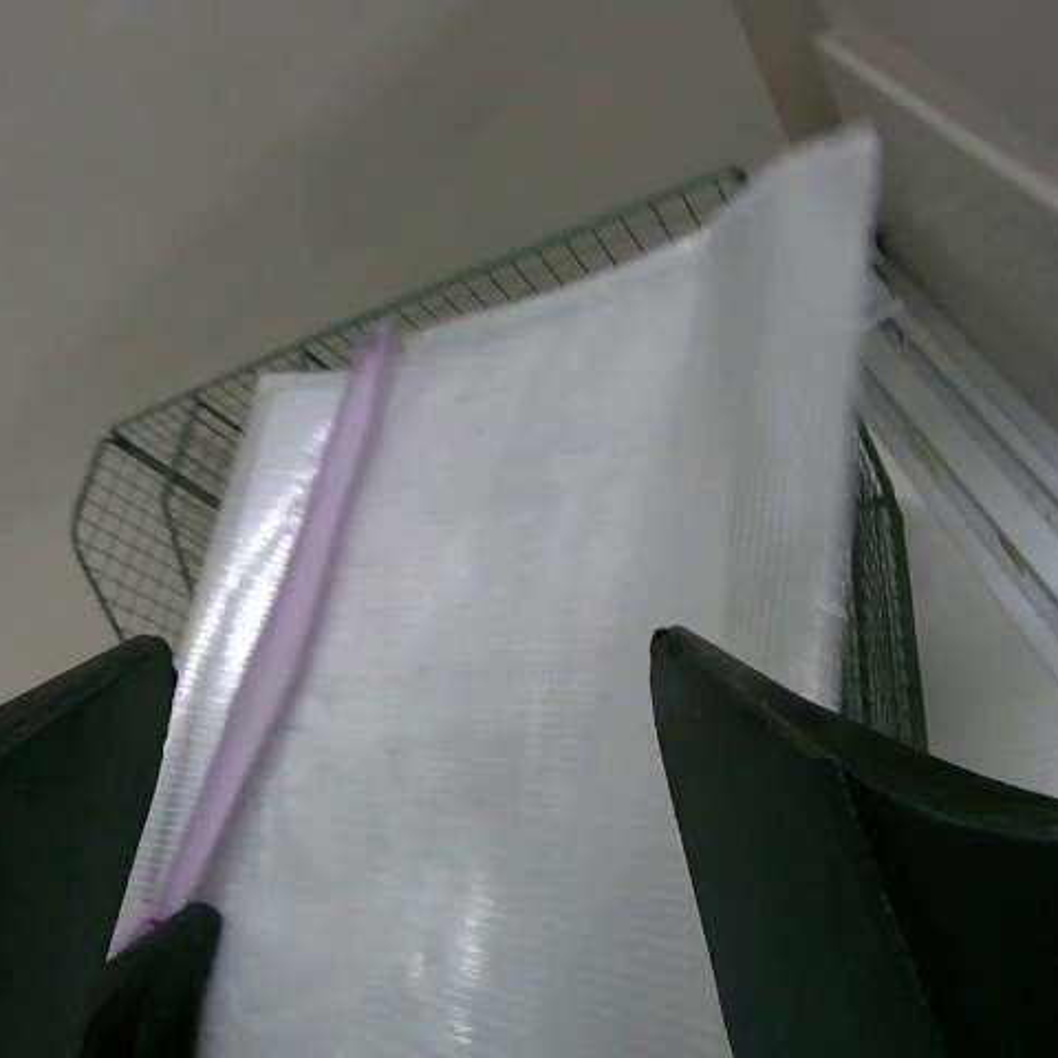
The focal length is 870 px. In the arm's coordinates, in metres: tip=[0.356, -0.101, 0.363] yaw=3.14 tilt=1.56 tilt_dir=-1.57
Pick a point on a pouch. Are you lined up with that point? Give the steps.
Pouch: at (545, 662)
Where the gripper would land if lowered vertically: (683, 830)
Error right in the image: about -0.033 m
Error up in the image: about 0.061 m
Image right, in the arm's axes = (cos(yaw), sin(yaw)) = (cos(3.14), sin(3.14)) = (-1.000, 0.002)
Image up, in the arm's axes = (-sin(yaw), cos(yaw)) = (-0.002, -1.000)
Move = error right * image right + error up * image up = -0.033 * (-1.000, 0.002) + 0.061 * (-0.002, -1.000) = (0.033, -0.061) m
Target = tip + move = (0.356, -0.101) + (0.033, -0.061) = (0.389, -0.162) m
Distance to move = sqrt(0.033^2 + (-0.061)^2) = 0.069 m
Lined up (within 0.02 m)? 0.069 >= 0.02, so no
